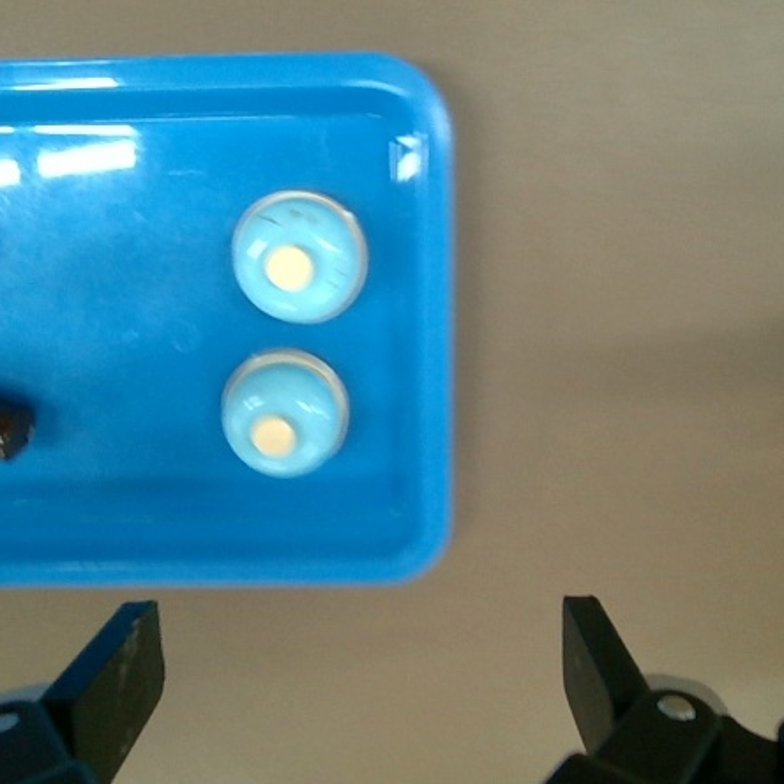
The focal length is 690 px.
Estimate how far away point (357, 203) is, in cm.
34.1
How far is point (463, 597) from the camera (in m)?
0.406
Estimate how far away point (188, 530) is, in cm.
38.7
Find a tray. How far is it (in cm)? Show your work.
Location: (98, 182)
Edges: (144, 59), (144, 583)
Size in the image = 583 - 59 = 524 px
Physical size ≈ 26.4 cm
Distance from the camera = focal length * physical size / size in the image = 690 * 26.4 / 524 = 34.8 cm
